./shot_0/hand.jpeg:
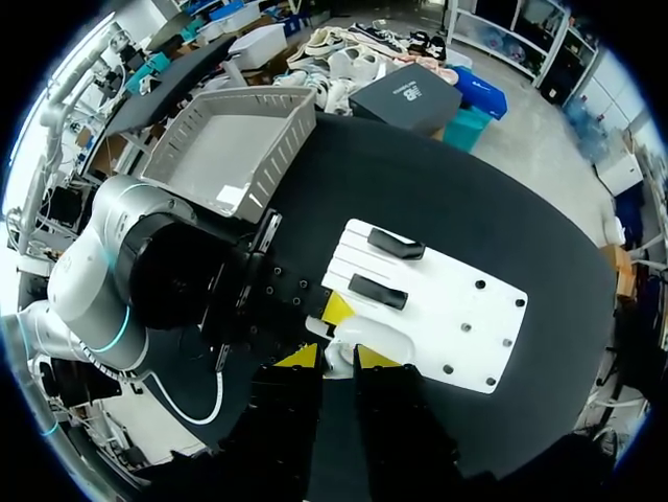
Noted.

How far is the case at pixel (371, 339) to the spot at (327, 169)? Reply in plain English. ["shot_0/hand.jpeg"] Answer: The segment joining the case at pixel (371, 339) and the spot at (327, 169) has a length of 28.4 centimetres.
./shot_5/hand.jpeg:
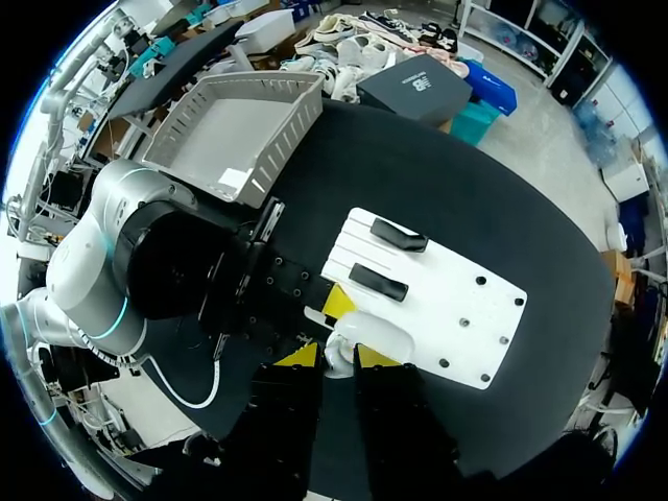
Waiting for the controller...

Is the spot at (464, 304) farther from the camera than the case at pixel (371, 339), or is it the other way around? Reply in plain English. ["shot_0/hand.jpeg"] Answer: Of the pair the spot at (464, 304) and the case at pixel (371, 339), the one farther out is the spot at (464, 304).
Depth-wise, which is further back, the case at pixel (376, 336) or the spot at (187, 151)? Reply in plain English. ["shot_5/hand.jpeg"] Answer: Depth comparison of the case at pixel (376, 336) and the spot at (187, 151): the farther is the spot at (187, 151).
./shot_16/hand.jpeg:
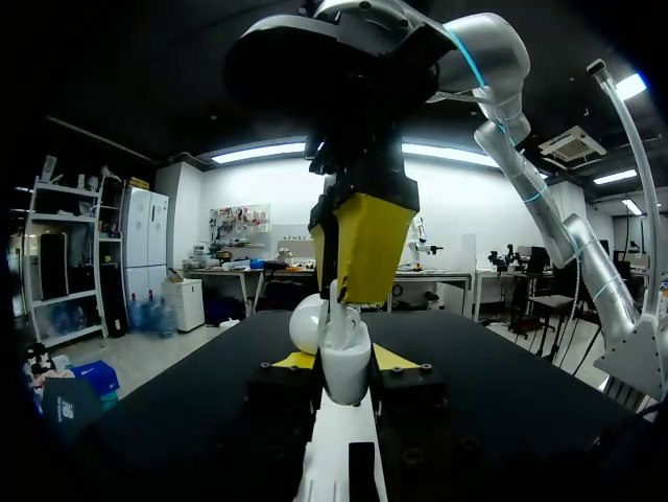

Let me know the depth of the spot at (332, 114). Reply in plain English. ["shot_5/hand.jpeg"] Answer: The distance between the lens and the spot at (332, 114) is 32.2 centimetres.
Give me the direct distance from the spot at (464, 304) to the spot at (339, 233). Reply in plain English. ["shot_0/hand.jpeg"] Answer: Measured in 3D, the distance from the spot at (464, 304) to the spot at (339, 233) is 19.8 centimetres.
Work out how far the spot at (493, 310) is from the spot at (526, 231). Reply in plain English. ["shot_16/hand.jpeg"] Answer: The spot at (493, 310) and the spot at (526, 231) sit about 161.8 centimetres from each other.
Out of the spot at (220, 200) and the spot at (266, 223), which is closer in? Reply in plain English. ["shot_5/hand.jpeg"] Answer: Weighing the spot at (220, 200) against the spot at (266, 223) for camera distance, the nearer is the spot at (266, 223).
